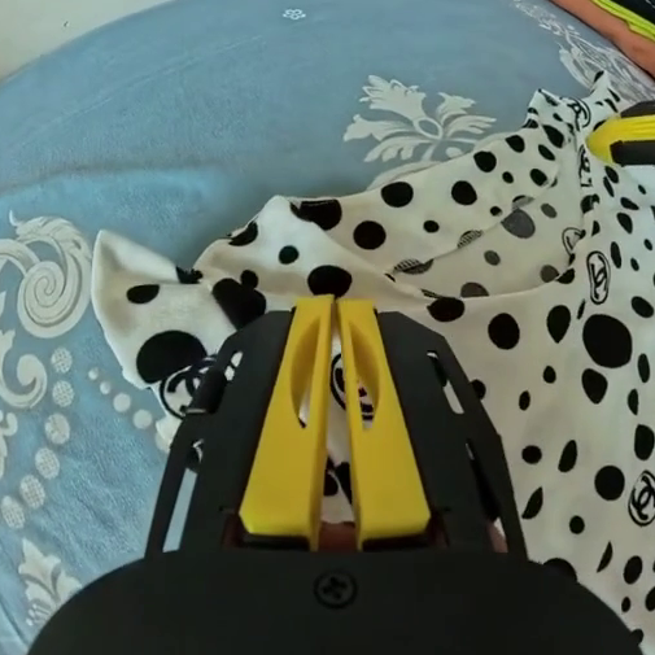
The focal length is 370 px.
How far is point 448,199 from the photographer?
27.1cm

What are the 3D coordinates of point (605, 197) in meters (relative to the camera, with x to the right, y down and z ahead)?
(0.273, -0.126, 0.282)

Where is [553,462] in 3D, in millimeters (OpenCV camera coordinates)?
(151, 92, 209)

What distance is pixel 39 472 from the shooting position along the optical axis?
19.6cm

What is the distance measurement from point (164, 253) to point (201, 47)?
0.268 metres

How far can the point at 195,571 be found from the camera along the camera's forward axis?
0.050 meters

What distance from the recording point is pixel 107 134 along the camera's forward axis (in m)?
0.279

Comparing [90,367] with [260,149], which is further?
[260,149]

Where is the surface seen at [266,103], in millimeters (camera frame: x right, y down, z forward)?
(-58, -206, 296)

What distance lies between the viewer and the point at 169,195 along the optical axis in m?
0.262

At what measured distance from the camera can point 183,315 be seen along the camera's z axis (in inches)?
7.72

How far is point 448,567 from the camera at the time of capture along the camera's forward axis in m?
0.050

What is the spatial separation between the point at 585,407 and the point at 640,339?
92mm

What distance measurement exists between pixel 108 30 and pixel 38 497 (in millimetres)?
543

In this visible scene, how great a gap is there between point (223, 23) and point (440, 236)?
0.371 m

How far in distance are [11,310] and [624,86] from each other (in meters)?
0.838

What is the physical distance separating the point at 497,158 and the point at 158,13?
0.470 meters

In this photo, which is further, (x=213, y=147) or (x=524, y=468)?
(x=213, y=147)

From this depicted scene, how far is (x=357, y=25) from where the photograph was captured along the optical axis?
1.140 ft

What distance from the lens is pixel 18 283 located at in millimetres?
235
